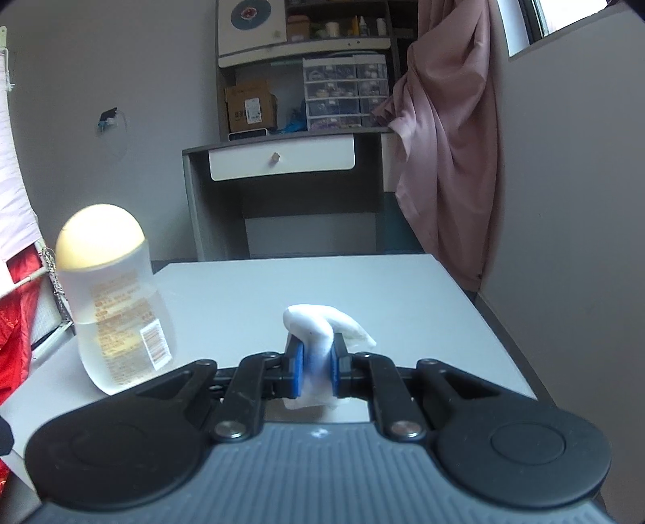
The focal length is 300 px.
Q: Say which is nearer to the lens: the white drawer at (x=282, y=161) or the tissue wad at (x=319, y=327). Reply in plain English.
A: The tissue wad is nearer.
Q: How far is the tissue wad at (x=319, y=327) located from the white drawer at (x=282, y=161)? (in inches) Reply in plain English.
A: Close to 40.1 inches.
Q: Guess how far pixel (x=333, y=82) is from the lens. (in inches) Reply in plain English.
A: It's about 45.8 inches away.
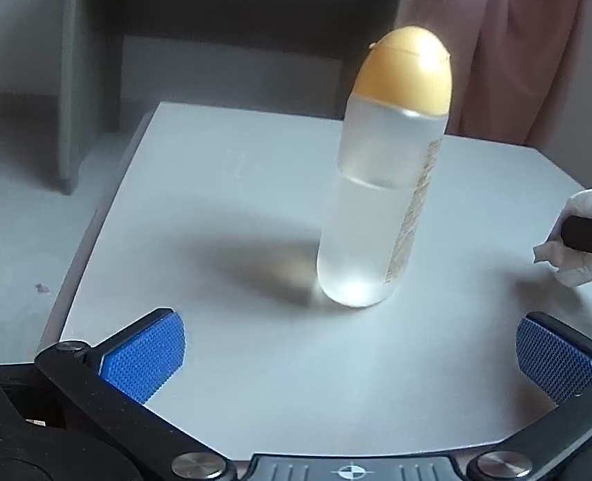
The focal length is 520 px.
Q: Say which is nearer to the lens: pixel (x=192, y=111) or the grey table at (x=194, y=196). Reply in plain English.
A: The grey table at (x=194, y=196) is nearer.
Q: How far is the grey table at (x=194, y=196) located from the rounded yellow cap at (x=406, y=71)? (in inches) Reply in plain English.
A: Close to 7.0 inches.
Q: Guess how far the rounded yellow cap at (x=406, y=71) is from the lens. (in inches) Reply in plain English.
A: It's about 7.9 inches away.
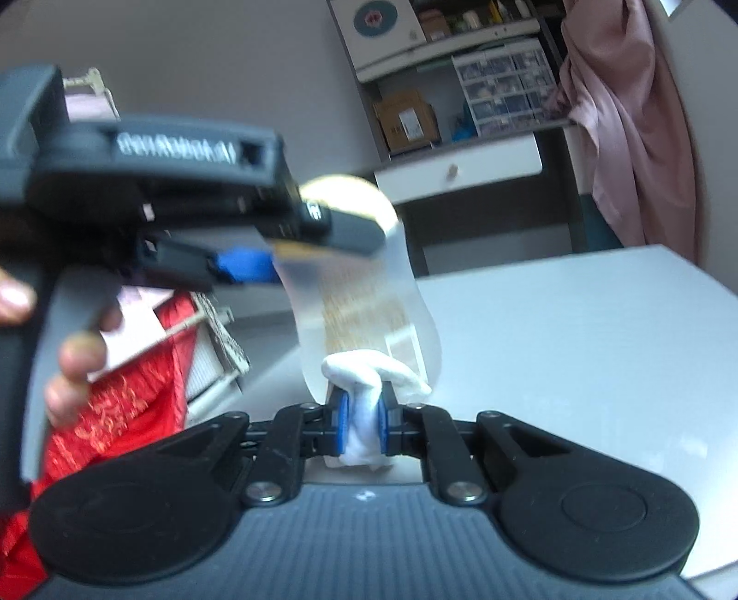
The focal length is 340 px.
Q: Say which is nearer to the lens: pixel (x=342, y=197) or the white cloth at (x=369, y=369). Reply in plain English.
A: The white cloth at (x=369, y=369) is nearer.
Q: How far is the white cloth at (x=369, y=369) located from pixel (x=377, y=257)? (in inches) Reply in plain English.
A: Close to 2.3 inches.
Q: Guess how far pixel (x=377, y=257) is from the lens. (in inches) Reply in plain English.
A: It's about 6.2 inches away.
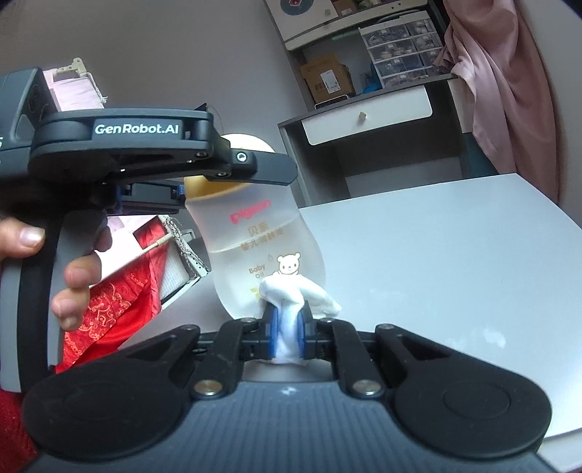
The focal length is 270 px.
Q: Say which is nearer to the lens: the bottle at (x=264, y=251) or pixel (x=136, y=273). Reply in plain English.
A: The bottle at (x=264, y=251) is nearer.
Q: How far is the bottle at (x=264, y=251) located from pixel (x=370, y=118)? (in inches) Reply in plain English.
A: Close to 39.8 inches.
Q: Guess how far pixel (x=265, y=74) is from the lens. (in inches) Reply in plain English.
A: It's about 62.6 inches away.
